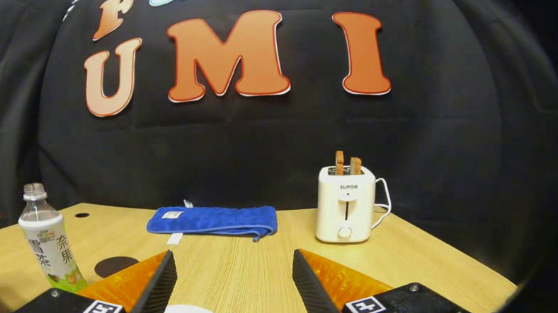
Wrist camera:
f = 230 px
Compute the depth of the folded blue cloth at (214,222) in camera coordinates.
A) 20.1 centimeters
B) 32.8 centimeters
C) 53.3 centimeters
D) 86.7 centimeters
C)
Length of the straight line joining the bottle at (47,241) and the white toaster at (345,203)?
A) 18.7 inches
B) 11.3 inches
A)
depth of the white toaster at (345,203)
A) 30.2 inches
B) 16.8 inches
B)
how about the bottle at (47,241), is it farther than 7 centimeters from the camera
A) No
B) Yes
B)
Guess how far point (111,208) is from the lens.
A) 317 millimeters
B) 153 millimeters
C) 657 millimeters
C)
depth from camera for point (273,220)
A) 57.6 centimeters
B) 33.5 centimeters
A)
